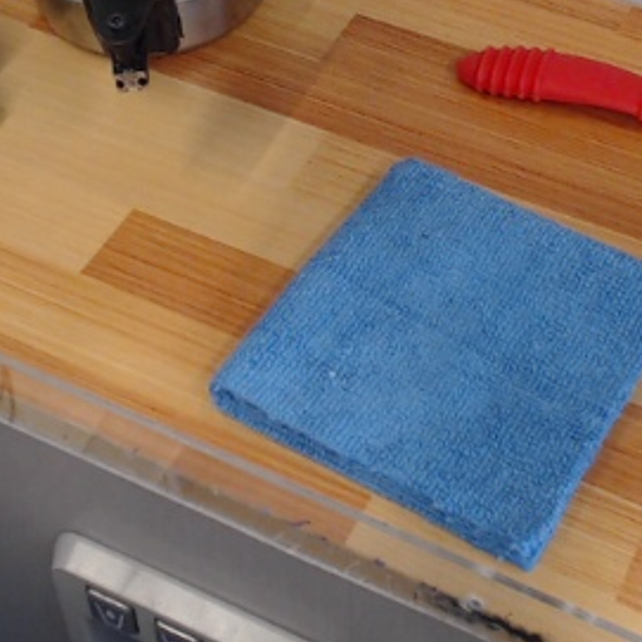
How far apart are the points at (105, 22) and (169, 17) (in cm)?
4.1
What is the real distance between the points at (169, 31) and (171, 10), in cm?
1.2
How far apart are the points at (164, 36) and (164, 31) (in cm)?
0.3
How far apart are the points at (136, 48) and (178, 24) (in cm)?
3.8
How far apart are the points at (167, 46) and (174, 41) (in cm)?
1.3
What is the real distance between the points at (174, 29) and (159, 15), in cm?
1.1
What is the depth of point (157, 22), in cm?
47.4
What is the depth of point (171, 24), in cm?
47.6
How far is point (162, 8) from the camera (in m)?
0.47
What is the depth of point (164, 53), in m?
0.50
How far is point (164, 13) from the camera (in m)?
0.47
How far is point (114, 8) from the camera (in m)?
0.44
